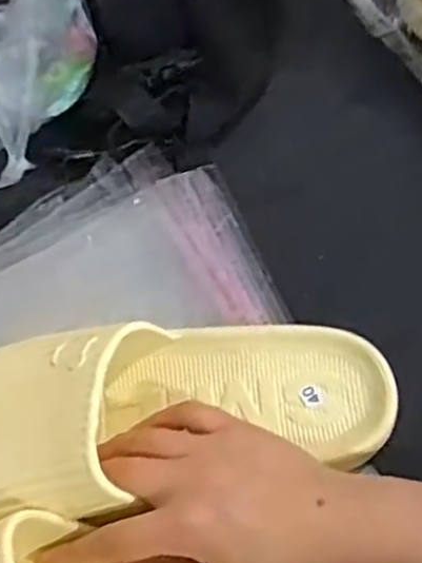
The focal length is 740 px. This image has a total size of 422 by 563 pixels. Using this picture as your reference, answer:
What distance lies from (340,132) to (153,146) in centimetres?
12.1

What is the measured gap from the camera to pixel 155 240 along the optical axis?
0.43 m

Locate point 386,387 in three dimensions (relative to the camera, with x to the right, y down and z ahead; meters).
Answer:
(0.095, 0.057, 0.387)

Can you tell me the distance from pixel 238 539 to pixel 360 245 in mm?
211

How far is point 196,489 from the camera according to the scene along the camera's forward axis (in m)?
0.32

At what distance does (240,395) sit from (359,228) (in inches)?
5.39

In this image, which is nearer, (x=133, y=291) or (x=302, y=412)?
(x=302, y=412)

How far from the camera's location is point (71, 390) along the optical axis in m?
0.35

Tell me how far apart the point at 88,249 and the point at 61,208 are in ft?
0.14

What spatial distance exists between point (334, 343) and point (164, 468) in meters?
0.12

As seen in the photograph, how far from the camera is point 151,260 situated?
1.419ft

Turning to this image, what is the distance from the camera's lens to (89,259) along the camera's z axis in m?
0.43

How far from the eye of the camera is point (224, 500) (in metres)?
0.32

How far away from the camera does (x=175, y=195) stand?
42.5cm

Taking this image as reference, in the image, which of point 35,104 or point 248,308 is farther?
point 35,104

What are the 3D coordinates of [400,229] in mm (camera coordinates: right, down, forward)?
(114, -31, 442)

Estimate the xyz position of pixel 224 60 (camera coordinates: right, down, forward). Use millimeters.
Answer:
(11, -146, 528)

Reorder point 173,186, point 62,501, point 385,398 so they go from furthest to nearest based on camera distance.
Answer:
point 173,186
point 385,398
point 62,501

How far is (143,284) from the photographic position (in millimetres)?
434

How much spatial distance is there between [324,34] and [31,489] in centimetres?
35.7

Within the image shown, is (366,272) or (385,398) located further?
(366,272)

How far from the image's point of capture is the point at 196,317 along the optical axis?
42.8 cm

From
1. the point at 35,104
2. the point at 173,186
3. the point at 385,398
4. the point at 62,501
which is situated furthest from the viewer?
the point at 35,104
